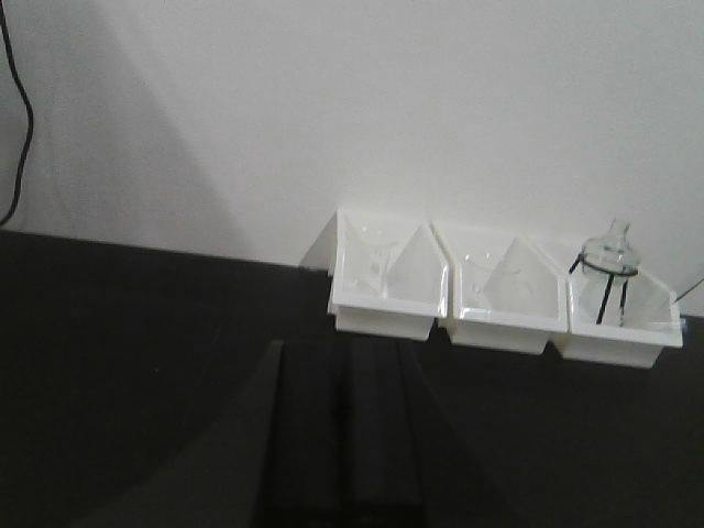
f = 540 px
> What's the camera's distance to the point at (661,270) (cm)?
It's 94.8 centimeters away.
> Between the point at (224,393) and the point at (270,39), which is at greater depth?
The point at (270,39), it's more distant.
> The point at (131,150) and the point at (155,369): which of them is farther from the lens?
The point at (131,150) is further.
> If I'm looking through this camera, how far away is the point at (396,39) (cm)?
80.8 centimeters.
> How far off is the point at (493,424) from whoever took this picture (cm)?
Its depth is about 60.8 centimeters.
